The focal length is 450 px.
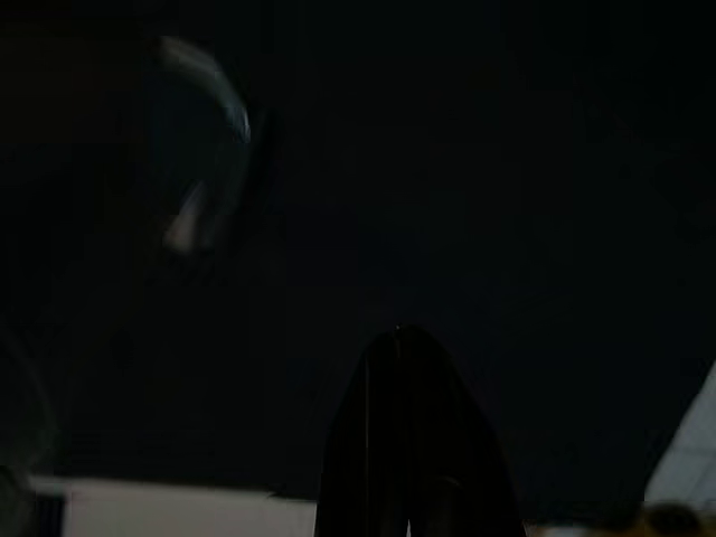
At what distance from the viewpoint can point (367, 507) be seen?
0.07 meters
